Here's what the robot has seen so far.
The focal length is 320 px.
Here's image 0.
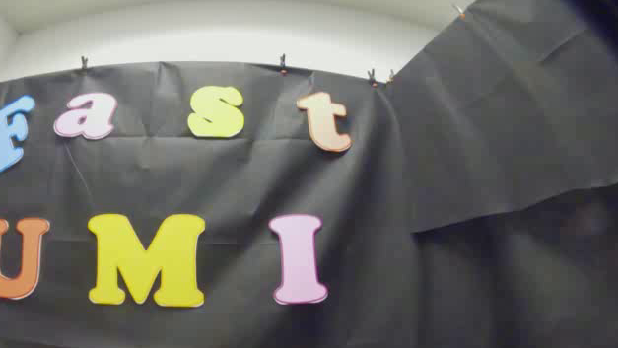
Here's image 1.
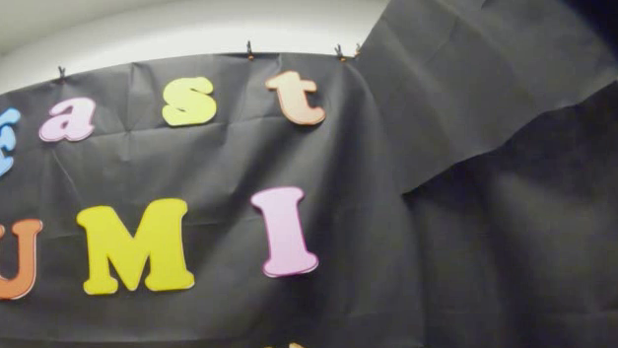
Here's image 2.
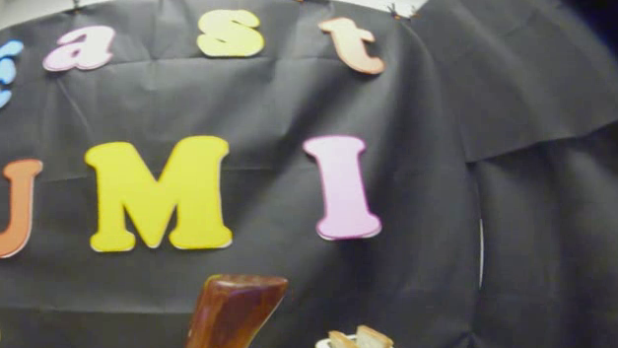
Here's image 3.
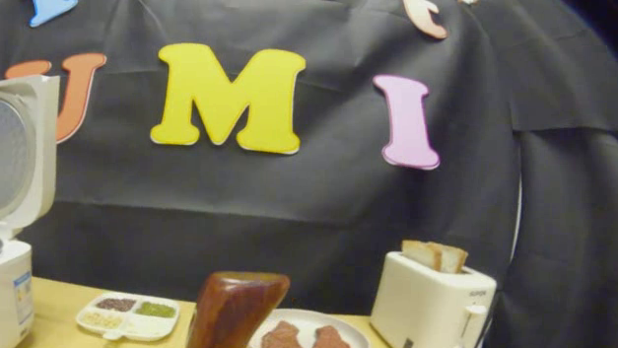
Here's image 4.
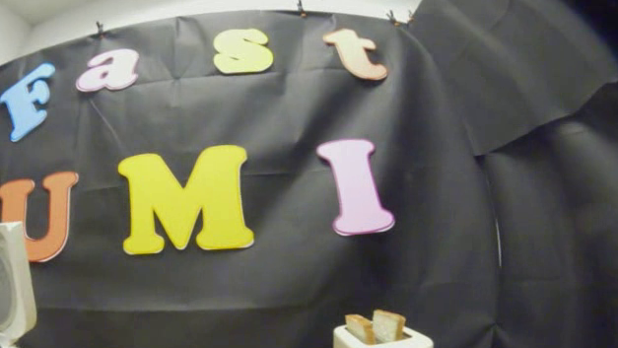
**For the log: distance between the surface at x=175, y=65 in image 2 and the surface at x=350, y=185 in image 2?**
59.3 centimetres

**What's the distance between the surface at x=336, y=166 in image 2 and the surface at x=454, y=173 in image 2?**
39.7 centimetres

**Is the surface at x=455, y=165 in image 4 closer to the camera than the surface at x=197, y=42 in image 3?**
No

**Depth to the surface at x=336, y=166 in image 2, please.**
81.5 centimetres

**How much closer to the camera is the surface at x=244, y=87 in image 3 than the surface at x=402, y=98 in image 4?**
13.9 centimetres

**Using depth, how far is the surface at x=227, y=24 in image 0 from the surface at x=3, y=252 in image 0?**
168.7 centimetres

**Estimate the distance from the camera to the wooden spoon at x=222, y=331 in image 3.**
8.3 centimetres

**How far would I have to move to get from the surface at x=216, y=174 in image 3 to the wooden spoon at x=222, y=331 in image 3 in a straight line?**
62.9 centimetres

